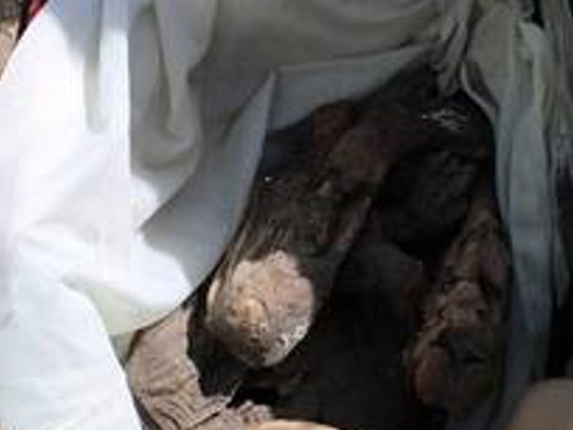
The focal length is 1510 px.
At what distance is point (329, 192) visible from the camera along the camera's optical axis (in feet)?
9.14

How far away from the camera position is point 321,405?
2.68 m

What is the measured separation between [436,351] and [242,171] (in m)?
0.66

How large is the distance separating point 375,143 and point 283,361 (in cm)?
45

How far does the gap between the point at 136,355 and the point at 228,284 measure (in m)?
0.21

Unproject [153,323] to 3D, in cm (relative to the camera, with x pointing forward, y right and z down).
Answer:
(277, -24, 20)

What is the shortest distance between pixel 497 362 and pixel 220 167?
2.39 ft

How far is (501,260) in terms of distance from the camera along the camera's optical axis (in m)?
2.70

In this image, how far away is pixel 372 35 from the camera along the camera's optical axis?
10.3 ft

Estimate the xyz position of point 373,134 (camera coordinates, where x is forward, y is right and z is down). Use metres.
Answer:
(2.86, 0.16, -0.15)

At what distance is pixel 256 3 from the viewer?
9.92 feet

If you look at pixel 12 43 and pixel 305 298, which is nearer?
pixel 305 298

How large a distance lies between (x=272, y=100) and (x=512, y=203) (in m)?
0.57

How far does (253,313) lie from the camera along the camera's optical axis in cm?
259

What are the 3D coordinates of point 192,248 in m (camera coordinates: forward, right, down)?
(2.87, -0.17, 0.06)

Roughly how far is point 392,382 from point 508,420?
221 millimetres

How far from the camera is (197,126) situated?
9.69ft

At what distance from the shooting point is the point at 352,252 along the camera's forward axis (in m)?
2.78

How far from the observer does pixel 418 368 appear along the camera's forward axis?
2.55 m
